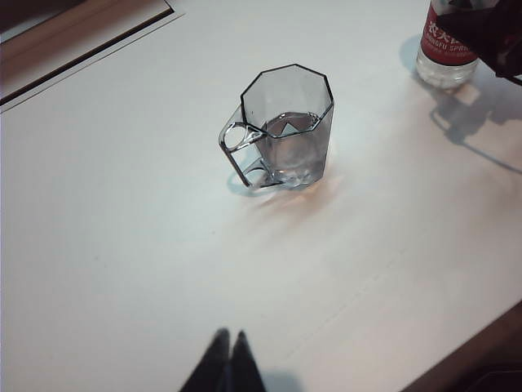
How far is it from the brown strip at pixel (73, 41) over to the mug at pixel (288, 122)?
(a) 157 mm (b) 628 mm (c) 249 mm (d) 396 mm
-> d
Ignore everything else; how wide is the mug?
(a) 170 mm (b) 47 mm (c) 89 mm (d) 324 mm
-> c
Need depth of the mug from the camera.
(a) 195 mm (b) 390 mm
-> b
